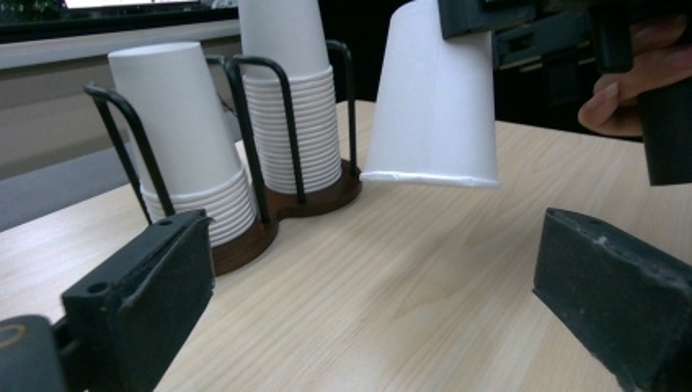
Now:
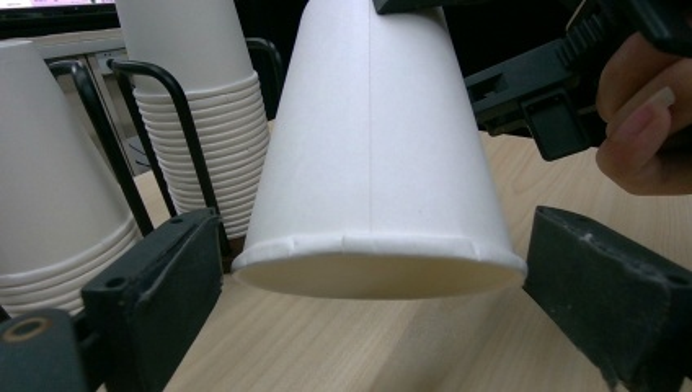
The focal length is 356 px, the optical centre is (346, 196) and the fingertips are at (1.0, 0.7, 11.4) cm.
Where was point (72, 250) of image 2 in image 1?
[212, 183]
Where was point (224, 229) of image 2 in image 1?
[302, 185]
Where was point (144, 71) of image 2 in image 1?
[260, 62]
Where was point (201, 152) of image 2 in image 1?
[294, 124]
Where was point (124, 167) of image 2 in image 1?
[248, 129]
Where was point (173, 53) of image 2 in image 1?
[278, 49]
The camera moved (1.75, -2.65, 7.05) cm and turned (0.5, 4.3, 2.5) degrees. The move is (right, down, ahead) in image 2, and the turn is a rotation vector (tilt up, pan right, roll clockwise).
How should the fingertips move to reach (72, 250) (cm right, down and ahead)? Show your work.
In image 1: (212, 183)
Lens distortion: small
Corrected for the turn = (212, 183) rotated by (-0.5, -4.3, -2.5) degrees = (180, 192)
Disparity in x = 180 − 72 = 108 px
Pixels from centre = 180 − 346 = -166 px
Depth = (focal length × move right − pixels from centre × move ahead) ÷ disparity = (356 × 1.75 − (-166) × 7.05) ÷ 108 = (623 − (-1170.3)) ÷ 108 = 1793.3 ÷ 108 = 16.6 cm
Right of the camera = (x − centre x) × depth ÷ focal length = (72 − 346) × 16.6 ÷ 356 = -12.8 cm
Down from the camera = (y − centre y) × depth ÷ focal length = (250 − 196) × 16.6 ÷ 356 = 2.5 cm
From the fingertips = (right, down, depth) − fingertips = (-12.8, 2.5, 16.6) − (1.0, 0.7, 11.4) = (-13.8, 1.8, 5.2) cm
Between the fingers? no
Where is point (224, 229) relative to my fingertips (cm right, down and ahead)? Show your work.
In image 1: (302, 185)
Lens distortion: small
Corrected for the turn = (302, 185) rotated by (-0.5, -4.3, -2.5) degrees = (274, 191)
Disparity in x = 274 − 224 = 50 px
Pixels from centre = 274 − 346 = -72 px
Depth = (focal length × move right − pixels from centre × move ahead) ÷ disparity = (356 × 1.75 − (-72) × 7.05) ÷ 50 = (623 − (-507.6)) ÷ 50 = 1130.6 ÷ 50 = 22.6 cm
Right of the camera = (x − centre x) × depth ÷ focal length = (224 − 346) × 22.6 ÷ 356 = -7.7 cm
Down from the camera = (y − centre y) × depth ÷ focal length = (229 − 196) × 22.6 ÷ 356 = 2.1 cm
From the fingertips = (right, down, depth) − fingertips = (-7.7, 2.1, 22.6) − (1.0, 0.7, 11.4) = (-8.7, 1.4, 11.2) cm
Between the fingers? no
